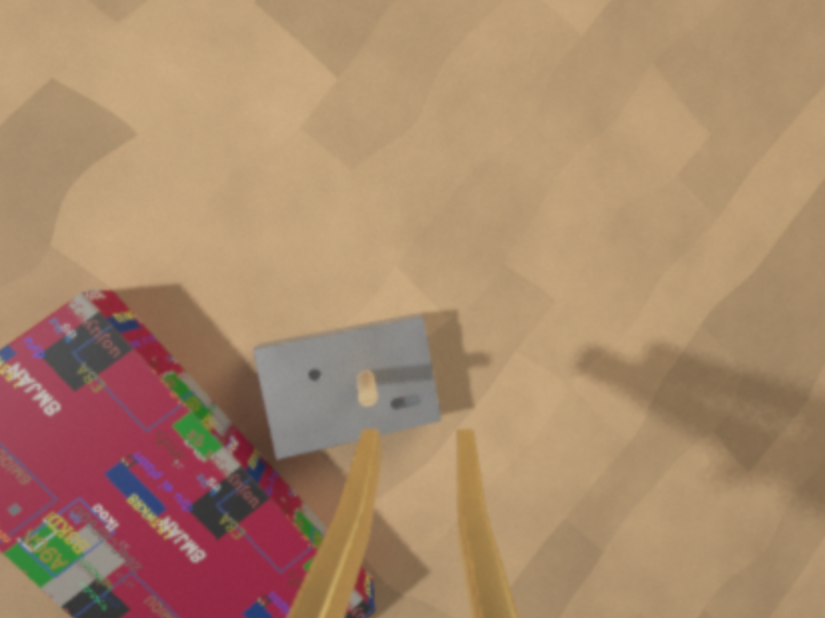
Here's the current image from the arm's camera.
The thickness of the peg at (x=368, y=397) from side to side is 0.7 cm.
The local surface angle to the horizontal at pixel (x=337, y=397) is 0 deg.
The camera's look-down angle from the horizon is 81 deg.
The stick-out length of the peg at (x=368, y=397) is 3.1 cm.
